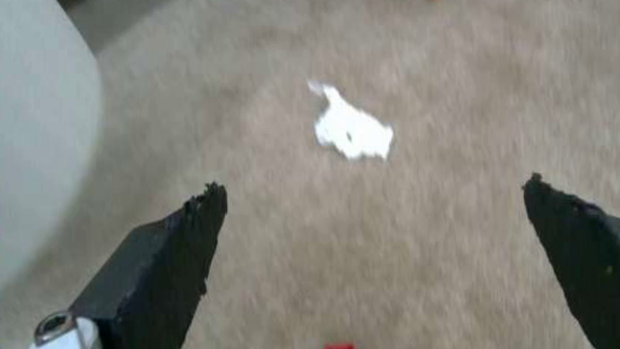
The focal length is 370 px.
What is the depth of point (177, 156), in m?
0.526
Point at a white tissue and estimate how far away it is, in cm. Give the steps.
Location: (351, 130)
Edges: (329, 145), (355, 108)
Size in pixels = √((355 - 329)² + (145 - 108)²) = 45 px
Real size ≈ 6.0 cm
Distance from the camera = focal length · real size / size in pixels = 370 · 6.0 / 45 = 49.3 cm
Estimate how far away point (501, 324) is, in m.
0.376
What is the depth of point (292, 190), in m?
0.481
